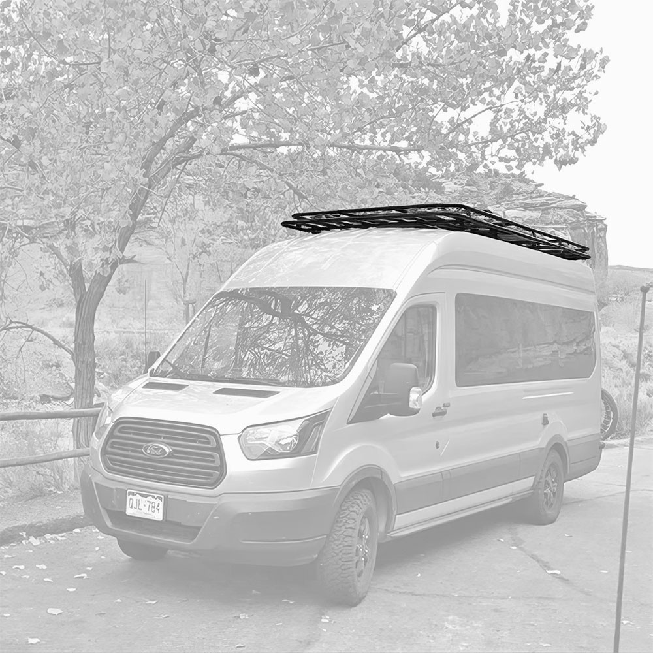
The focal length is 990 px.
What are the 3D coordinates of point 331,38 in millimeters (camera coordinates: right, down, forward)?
(49, -2870, 9859)

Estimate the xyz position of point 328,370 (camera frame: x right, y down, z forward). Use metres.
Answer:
(0.01, 0.30, 6.69)

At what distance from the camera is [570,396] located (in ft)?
32.9

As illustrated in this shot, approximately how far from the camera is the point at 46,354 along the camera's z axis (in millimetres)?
30891

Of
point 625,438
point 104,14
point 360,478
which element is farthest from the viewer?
point 625,438

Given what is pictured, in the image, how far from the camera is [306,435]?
6184 mm

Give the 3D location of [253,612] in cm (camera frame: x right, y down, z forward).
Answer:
(-46, 180, 622)

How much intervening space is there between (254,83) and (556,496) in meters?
5.12

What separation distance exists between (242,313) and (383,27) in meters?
3.43

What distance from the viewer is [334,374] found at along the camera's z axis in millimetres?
6629

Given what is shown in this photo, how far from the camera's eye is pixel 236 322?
740 cm

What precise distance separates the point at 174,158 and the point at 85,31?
81.1 inches

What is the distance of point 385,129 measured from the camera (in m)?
12.0

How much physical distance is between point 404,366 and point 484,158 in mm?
6016

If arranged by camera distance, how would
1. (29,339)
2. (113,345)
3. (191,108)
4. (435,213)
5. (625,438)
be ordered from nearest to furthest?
(435,213)
(191,108)
(29,339)
(625,438)
(113,345)

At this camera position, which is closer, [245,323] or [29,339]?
[245,323]

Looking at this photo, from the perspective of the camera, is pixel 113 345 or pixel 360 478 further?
pixel 113 345

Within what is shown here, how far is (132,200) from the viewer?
10.9m

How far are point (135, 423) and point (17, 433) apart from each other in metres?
8.43

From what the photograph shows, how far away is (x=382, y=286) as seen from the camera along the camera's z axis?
7141 millimetres

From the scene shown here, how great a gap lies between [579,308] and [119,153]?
16.3 feet

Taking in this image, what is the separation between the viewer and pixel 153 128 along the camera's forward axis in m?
9.79

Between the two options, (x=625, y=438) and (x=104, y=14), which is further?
(x=625, y=438)
